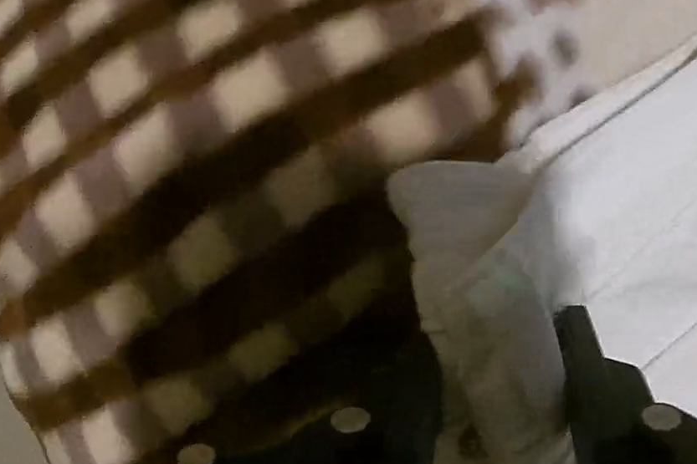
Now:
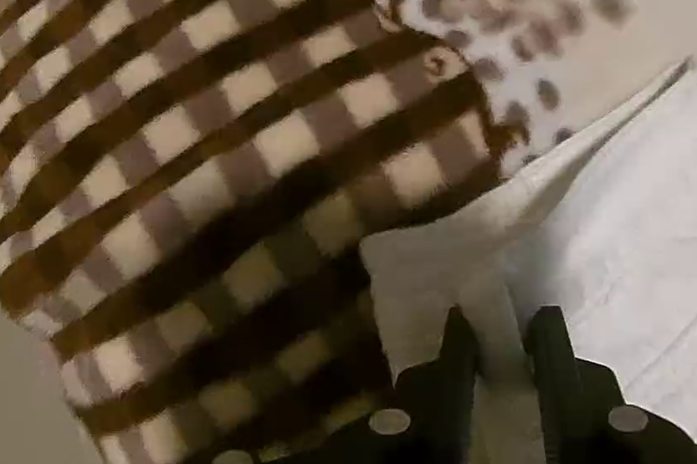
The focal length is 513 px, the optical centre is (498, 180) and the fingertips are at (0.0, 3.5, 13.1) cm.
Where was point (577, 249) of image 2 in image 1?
[597, 230]
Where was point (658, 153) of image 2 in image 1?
[689, 123]
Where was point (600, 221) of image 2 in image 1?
[624, 195]
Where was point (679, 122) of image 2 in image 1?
out of view
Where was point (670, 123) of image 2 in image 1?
out of view
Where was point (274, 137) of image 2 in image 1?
[234, 85]
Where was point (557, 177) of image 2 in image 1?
[577, 143]
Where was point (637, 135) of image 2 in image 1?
[666, 101]
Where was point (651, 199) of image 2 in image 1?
[680, 173]
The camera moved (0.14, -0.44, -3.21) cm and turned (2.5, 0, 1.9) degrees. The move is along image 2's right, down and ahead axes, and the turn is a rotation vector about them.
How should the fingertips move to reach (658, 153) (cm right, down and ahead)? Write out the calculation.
In image 1: (689, 123)
Lens distortion: too large to triangulate
Depth by eye ≈ 19.0 cm
Right of the camera ≈ 6.2 cm
Down from the camera ≈ -1.0 cm
Offset = (right, down, depth) − fingertips = (6.2, -1.0, 19.0) − (0.0, 3.5, 13.1) = (6.2, -4.5, 5.9) cm
Between the fingers? no
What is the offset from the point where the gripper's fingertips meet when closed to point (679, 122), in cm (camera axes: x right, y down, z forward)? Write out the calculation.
In image 1: out of view, so can't triangulate
Depth by eye ≈ 19.8 cm
Right of the camera ≈ 7.3 cm
Down from the camera ≈ -2.4 cm
Offset = (right, down, depth) − fingertips = (7.3, -2.4, 19.8) − (0.0, 3.5, 13.1) = (7.3, -5.9, 6.7) cm
Between the fingers? no
